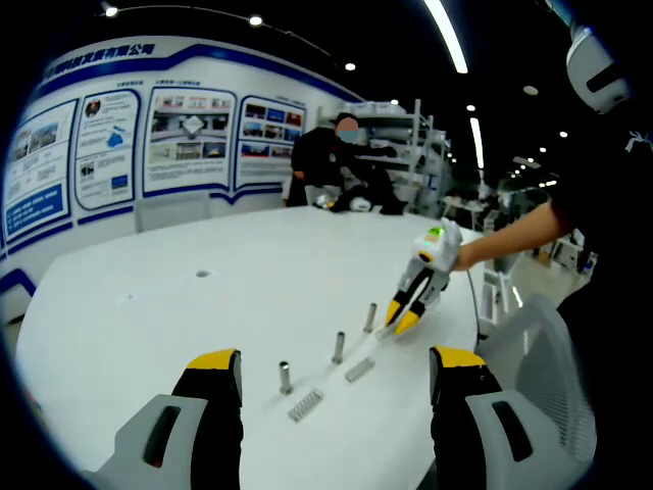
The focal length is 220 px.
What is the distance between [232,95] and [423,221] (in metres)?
2.246

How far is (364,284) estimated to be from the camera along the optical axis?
1.762 ft

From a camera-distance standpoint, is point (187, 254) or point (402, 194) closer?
point (187, 254)

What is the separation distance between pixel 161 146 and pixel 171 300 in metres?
1.894

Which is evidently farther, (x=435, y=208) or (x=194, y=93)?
(x=435, y=208)

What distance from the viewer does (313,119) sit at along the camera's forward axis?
2618mm

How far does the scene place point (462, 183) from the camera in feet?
14.152

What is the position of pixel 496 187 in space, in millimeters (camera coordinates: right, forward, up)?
(3882, 3865, 1486)

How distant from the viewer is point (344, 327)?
37.8 cm

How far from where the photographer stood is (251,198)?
2.364 meters

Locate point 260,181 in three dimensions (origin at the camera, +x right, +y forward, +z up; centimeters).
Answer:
(-84.2, 237.6, 81.8)

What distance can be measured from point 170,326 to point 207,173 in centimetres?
203.5

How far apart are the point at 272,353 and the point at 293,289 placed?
196mm

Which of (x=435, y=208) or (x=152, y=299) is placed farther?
(x=435, y=208)

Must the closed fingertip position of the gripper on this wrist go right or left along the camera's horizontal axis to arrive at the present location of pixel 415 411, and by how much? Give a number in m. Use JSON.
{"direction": "right", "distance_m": 0.108}

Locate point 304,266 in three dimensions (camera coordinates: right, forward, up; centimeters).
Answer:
(-7.5, 59.5, -4.6)

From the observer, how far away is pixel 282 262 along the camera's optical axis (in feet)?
1.994

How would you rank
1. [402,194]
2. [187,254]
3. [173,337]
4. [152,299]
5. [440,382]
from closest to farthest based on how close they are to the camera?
1. [440,382]
2. [173,337]
3. [152,299]
4. [187,254]
5. [402,194]

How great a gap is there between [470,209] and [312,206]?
4377mm

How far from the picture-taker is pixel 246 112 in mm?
1888

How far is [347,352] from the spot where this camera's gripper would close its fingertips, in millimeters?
231

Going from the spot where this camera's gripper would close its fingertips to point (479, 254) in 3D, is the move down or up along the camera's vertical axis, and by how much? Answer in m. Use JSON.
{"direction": "up", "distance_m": 0.051}

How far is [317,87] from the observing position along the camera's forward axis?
7.975 feet

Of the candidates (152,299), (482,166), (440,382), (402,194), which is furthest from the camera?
(482,166)

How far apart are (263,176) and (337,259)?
211.7cm

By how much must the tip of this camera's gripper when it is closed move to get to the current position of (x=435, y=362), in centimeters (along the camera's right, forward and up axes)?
(4.7, -2.8, 0.3)

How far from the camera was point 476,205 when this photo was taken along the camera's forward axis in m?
4.226
